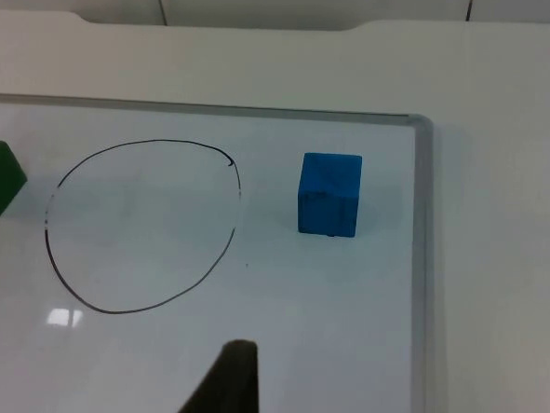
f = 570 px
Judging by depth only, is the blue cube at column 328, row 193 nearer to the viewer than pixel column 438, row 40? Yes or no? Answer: yes
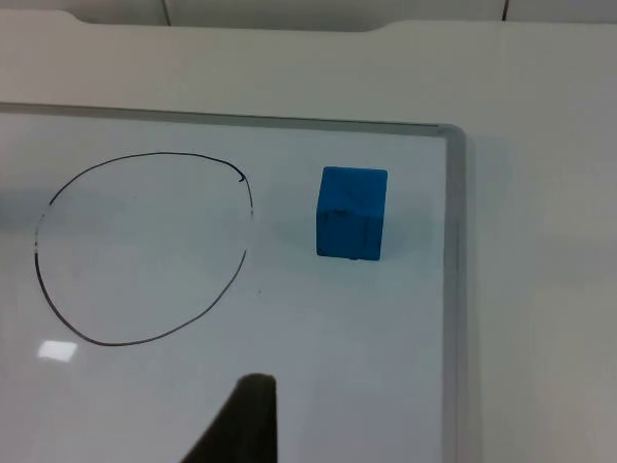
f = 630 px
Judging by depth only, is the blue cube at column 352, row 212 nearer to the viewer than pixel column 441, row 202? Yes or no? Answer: yes
